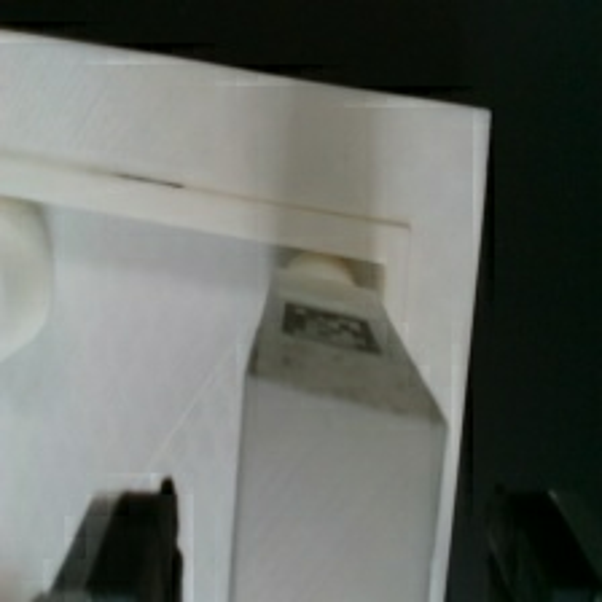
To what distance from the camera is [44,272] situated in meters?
0.152

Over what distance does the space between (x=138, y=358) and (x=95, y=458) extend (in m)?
0.029

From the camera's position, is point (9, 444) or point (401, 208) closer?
point (401, 208)

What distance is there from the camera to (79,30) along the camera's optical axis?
0.147m

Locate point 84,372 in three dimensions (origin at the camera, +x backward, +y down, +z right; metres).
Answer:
(-0.161, 0.016, -0.084)

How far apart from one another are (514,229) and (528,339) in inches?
0.93

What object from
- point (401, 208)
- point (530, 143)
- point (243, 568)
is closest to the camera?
point (243, 568)

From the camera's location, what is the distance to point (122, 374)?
0.161 m

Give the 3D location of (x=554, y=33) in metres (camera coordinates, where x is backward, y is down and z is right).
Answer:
(-0.143, -0.050, 0.084)

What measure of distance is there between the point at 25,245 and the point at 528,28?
0.174m

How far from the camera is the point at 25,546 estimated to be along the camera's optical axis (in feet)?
0.562

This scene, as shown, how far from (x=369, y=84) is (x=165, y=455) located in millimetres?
109

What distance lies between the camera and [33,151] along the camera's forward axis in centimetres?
12.8

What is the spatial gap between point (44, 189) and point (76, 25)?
39mm

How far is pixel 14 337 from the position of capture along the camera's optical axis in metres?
0.142

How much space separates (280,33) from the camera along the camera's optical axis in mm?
145

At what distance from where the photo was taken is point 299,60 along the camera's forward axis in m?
0.146

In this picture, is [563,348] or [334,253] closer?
[334,253]

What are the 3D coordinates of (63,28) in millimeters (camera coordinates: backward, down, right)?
(-147, -52, -84)

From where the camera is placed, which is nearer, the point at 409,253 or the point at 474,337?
the point at 409,253

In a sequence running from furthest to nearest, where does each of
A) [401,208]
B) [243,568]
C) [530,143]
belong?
[530,143]
[401,208]
[243,568]

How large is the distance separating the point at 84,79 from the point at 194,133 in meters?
0.033

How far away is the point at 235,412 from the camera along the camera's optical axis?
162mm
